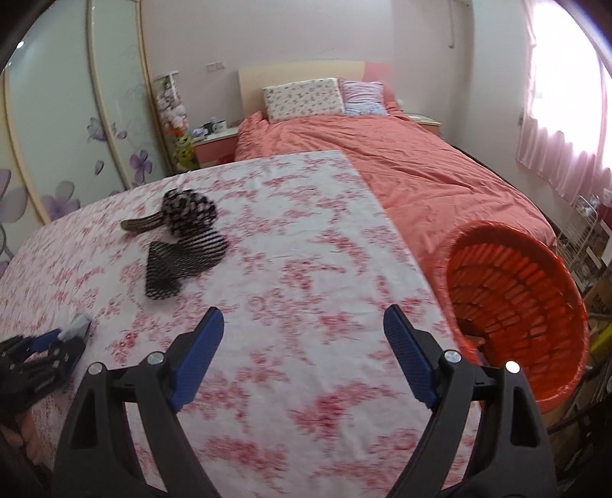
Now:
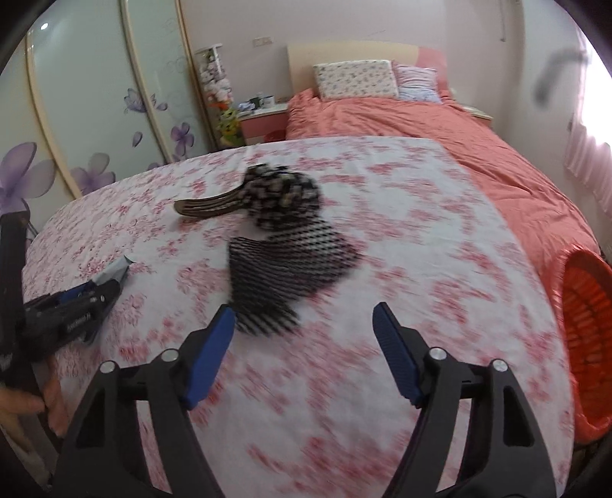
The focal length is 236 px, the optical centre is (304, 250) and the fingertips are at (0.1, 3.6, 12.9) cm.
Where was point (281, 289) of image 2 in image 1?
[178, 272]
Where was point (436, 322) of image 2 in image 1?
[282, 289]
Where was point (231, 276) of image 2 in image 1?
[147, 267]
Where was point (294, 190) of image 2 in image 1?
[190, 205]
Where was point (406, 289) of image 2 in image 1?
[262, 267]
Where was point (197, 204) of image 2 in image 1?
[136, 222]
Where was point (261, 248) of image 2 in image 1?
[170, 248]
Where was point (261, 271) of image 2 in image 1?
[167, 263]
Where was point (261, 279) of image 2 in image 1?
[166, 267]
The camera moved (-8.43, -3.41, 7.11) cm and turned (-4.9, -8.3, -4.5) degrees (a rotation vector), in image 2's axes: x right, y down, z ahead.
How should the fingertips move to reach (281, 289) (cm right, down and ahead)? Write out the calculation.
Same point in image 1: (178, 272)
Lens distortion: too large to triangulate
Estimated depth ≈ 17.1 cm
Right of the camera = (x - centre x) * depth / focal length = (281 - 304) * 17.1 / 236 = -1.7 cm
Down from the camera = (y - centre y) * depth / focal length = (289 - 250) * 17.1 / 236 = 2.8 cm
From the fingertips = (right, down, depth) - fingertips = (-1.7, 2.8, 17.1) - (0.1, 3.6, 12.9) = (-1.8, -0.8, 4.2) cm
Between the fingers? no
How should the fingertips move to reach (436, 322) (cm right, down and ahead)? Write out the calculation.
Same point in image 1: (282, 289)
Lens distortion: too large to triangulate
Estimated depth ≈ 14.1 cm
Right of the camera ≈ 9.2 cm
Down from the camera ≈ 5.0 cm
From the fingertips = (right, down, depth) - fingertips = (9.2, 5.0, 14.1) - (0.1, 3.6, 12.9) = (9.1, 1.4, 1.2) cm
Between the fingers? no
